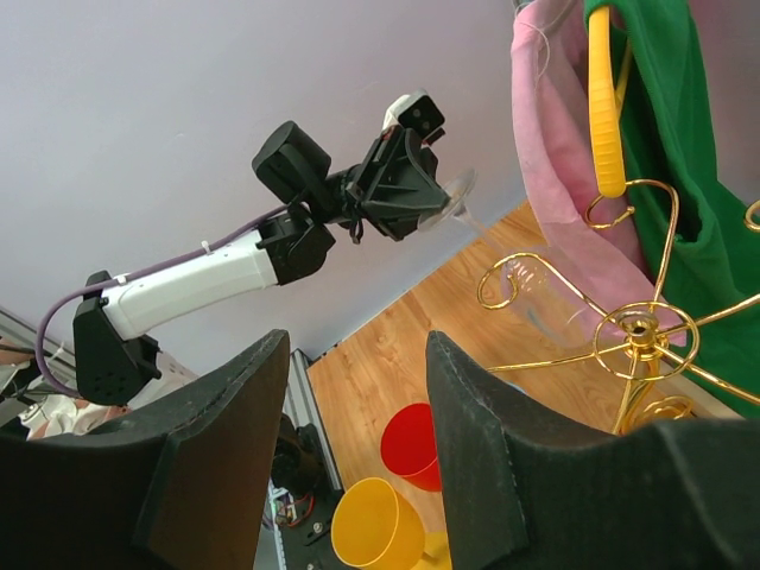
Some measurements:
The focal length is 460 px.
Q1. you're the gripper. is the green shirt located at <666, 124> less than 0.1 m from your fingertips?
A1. no

